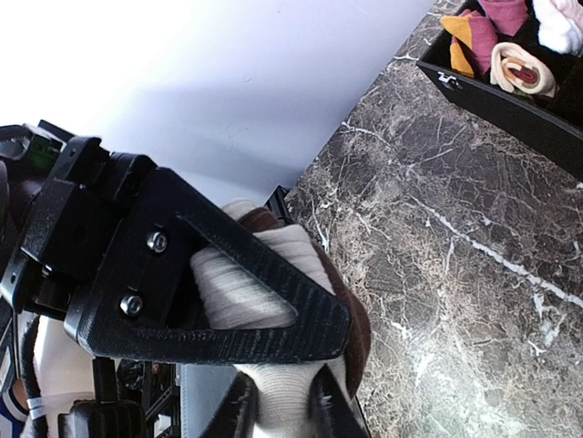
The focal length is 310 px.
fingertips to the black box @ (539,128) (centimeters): 25.4
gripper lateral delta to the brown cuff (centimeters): 0.9 left
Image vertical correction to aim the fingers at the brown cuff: up
